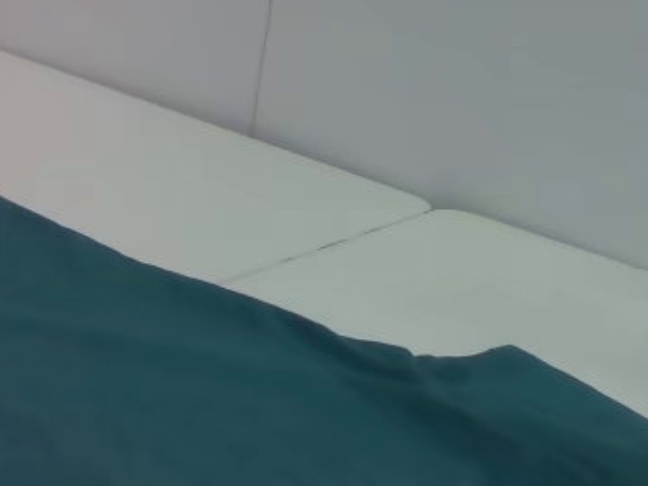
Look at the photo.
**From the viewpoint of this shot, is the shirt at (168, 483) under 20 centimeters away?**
nope

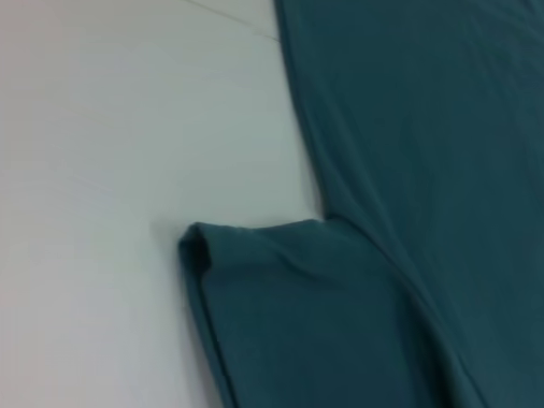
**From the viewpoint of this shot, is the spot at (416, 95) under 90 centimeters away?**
yep

